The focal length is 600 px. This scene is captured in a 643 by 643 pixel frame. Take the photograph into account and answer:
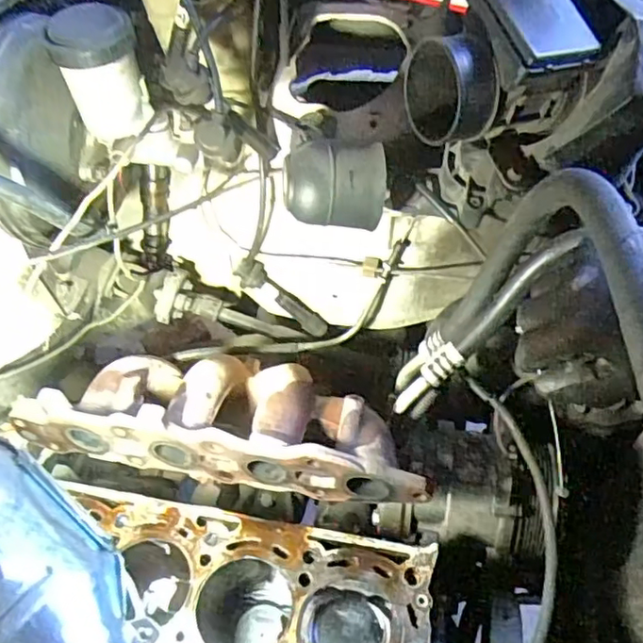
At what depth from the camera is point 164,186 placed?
0.68 meters

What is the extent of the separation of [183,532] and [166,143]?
35.0cm

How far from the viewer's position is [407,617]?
0.45 m

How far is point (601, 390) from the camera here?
0.40 meters

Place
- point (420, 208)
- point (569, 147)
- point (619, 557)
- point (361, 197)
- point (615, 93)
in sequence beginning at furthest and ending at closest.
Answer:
point (619, 557)
point (420, 208)
point (361, 197)
point (569, 147)
point (615, 93)

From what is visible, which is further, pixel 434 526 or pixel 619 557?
pixel 619 557

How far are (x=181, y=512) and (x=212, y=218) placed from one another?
31.8cm

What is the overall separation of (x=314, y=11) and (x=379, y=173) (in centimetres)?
24.3

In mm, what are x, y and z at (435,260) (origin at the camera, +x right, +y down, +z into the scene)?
(123, -66, 646)

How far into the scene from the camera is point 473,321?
1.658 feet

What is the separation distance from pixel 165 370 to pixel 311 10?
39.4 centimetres

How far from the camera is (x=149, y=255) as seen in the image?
713mm

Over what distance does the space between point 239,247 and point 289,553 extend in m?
0.34

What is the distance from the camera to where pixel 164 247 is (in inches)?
28.01

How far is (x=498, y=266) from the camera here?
0.48 m

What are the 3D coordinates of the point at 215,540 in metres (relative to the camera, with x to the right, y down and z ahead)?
(-0.089, 0.184, 0.503)

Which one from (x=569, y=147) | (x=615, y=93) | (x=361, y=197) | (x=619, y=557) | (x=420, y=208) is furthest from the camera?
(x=619, y=557)

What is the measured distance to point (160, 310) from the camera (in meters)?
0.70

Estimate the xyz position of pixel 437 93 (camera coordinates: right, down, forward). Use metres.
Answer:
(0.088, -0.171, 0.450)

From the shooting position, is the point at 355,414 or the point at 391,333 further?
the point at 391,333

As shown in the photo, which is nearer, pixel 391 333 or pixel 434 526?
pixel 434 526

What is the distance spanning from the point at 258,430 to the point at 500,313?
0.22 meters

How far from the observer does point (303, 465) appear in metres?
0.47
